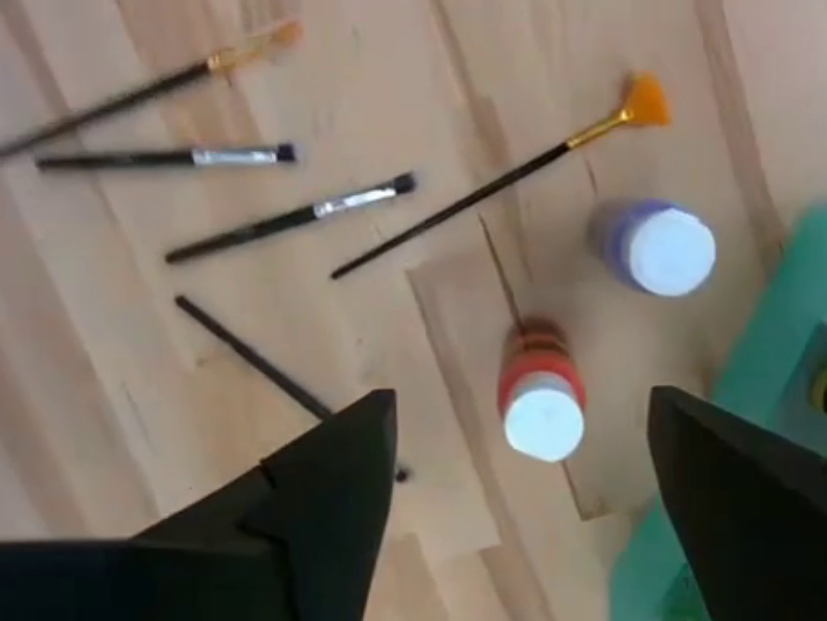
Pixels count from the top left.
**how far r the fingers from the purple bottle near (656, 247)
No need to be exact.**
approx. 4 inches

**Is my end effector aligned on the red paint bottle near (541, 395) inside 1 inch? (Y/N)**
N

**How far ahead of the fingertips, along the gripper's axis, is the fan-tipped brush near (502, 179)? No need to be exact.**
approx. 7 inches

